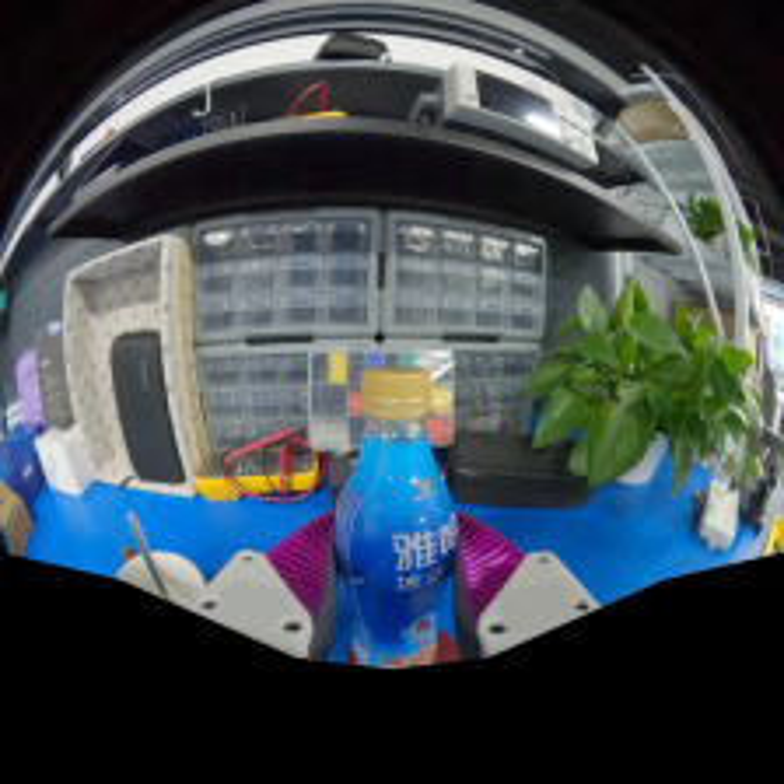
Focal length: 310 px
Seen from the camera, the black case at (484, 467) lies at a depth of 35.0 centimeters.
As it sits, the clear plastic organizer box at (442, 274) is 37.2 centimeters tall.
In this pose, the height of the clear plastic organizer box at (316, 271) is 37.2 centimeters.
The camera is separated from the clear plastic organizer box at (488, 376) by 48.8 centimeters.
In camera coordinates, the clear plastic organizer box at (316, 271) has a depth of 38.7 centimeters.
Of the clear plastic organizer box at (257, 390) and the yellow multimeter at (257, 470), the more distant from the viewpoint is the clear plastic organizer box.
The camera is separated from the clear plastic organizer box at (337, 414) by 39.1 centimeters.
